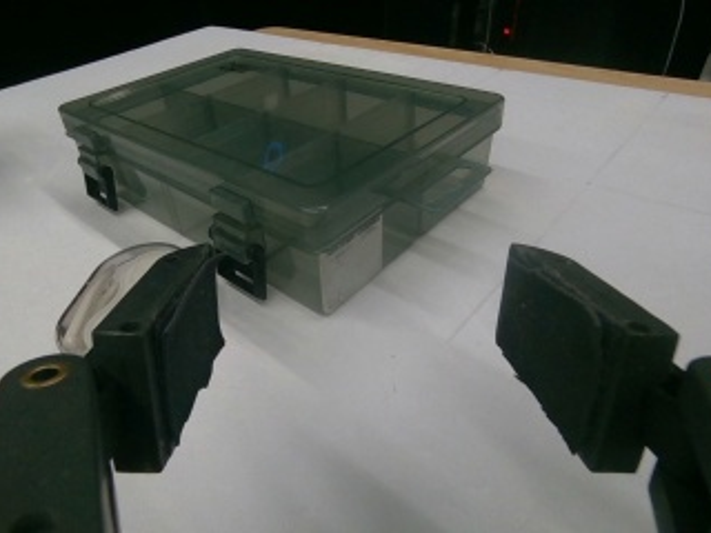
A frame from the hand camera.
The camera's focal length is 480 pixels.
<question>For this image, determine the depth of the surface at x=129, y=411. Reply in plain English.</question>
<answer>That's 6.8 cm.</answer>
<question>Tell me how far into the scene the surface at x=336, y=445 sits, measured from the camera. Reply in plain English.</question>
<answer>Somewhere near 14.2 cm.</answer>
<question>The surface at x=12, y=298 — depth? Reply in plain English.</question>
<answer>Estimated at 19.9 cm.</answer>
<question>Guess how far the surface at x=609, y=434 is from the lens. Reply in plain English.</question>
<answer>About 7.6 cm.</answer>
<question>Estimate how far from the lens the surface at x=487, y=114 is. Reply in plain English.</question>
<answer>The camera is 21.8 cm from the surface at x=487, y=114.</answer>
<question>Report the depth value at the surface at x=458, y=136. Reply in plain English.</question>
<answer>It's roughly 20.6 cm from the lens.</answer>
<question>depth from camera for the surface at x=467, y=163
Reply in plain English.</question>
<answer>Looks like 21.8 cm.</answer>
